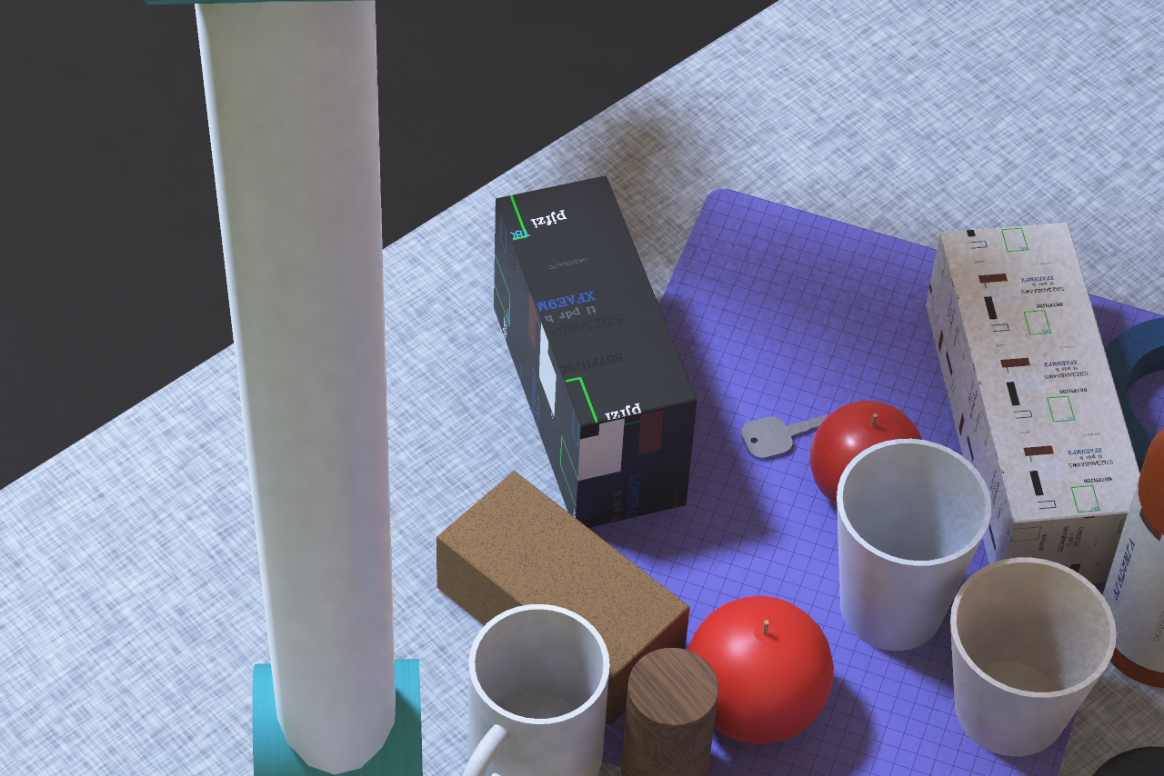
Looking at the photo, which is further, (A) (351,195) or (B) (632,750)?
(B) (632,750)

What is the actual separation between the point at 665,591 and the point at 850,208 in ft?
1.088

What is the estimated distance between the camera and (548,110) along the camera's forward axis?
2.658 metres

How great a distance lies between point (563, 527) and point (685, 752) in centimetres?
15.0

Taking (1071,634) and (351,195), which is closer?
(351,195)

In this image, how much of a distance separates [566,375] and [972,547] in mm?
230

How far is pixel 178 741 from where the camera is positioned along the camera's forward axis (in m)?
1.580

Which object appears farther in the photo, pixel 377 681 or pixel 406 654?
pixel 406 654

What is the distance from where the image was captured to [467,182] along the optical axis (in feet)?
8.550

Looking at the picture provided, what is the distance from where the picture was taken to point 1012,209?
1.816m

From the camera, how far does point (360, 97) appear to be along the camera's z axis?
941 millimetres

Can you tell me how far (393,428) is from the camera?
1704 millimetres

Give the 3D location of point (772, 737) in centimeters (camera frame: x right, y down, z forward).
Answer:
(9.7, 17.7, 155.6)

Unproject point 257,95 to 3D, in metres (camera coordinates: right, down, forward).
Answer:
(-0.097, -0.088, 0.922)

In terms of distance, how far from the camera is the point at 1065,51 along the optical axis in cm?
189.4

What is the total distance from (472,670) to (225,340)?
3.375 ft

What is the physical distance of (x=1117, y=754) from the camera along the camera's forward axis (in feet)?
5.229

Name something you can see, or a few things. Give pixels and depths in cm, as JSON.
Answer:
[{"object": "key", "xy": [774, 436], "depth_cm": 170.3}]
